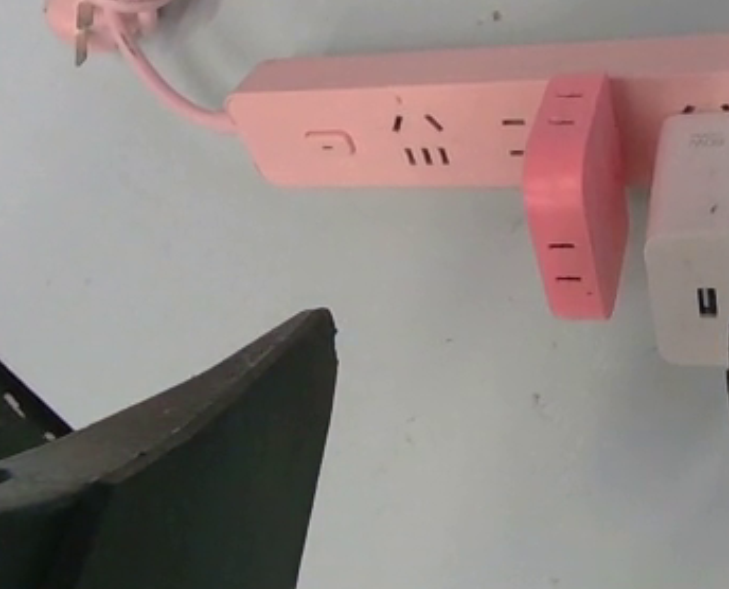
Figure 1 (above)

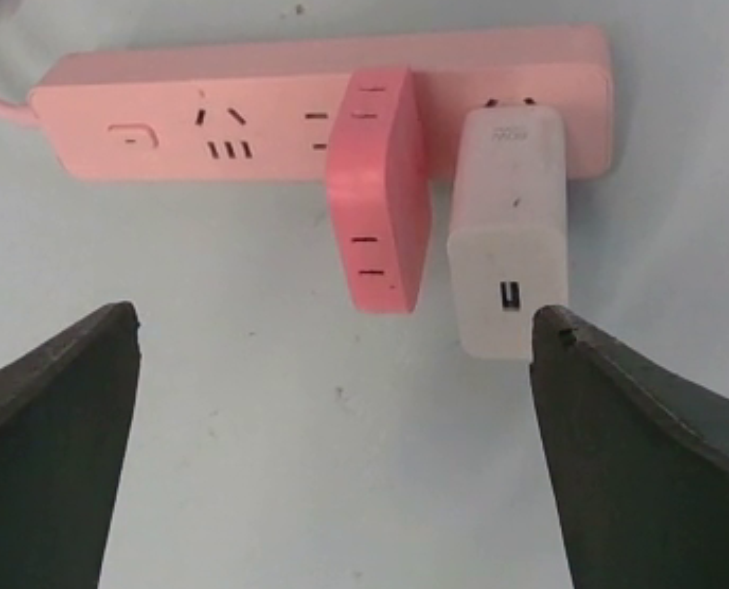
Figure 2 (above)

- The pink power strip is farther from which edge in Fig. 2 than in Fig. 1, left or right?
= right
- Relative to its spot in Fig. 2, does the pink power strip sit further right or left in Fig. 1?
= right
